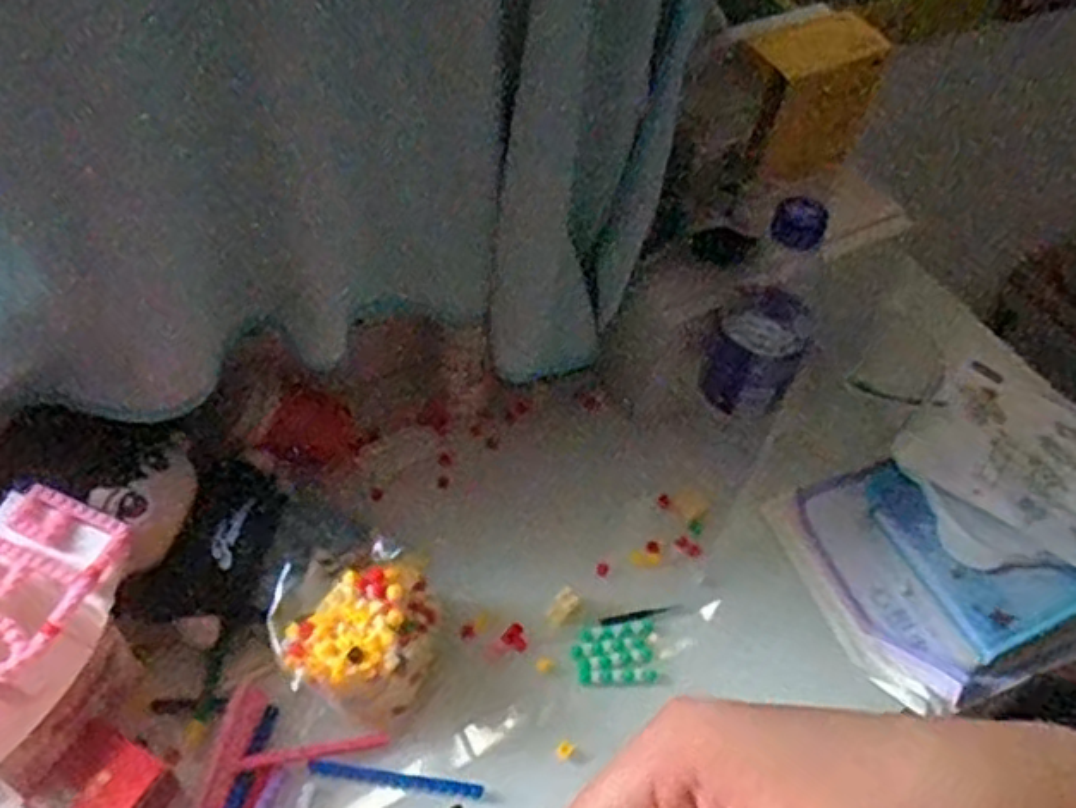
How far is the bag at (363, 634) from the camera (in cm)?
57.0
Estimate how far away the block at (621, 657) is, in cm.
62.3
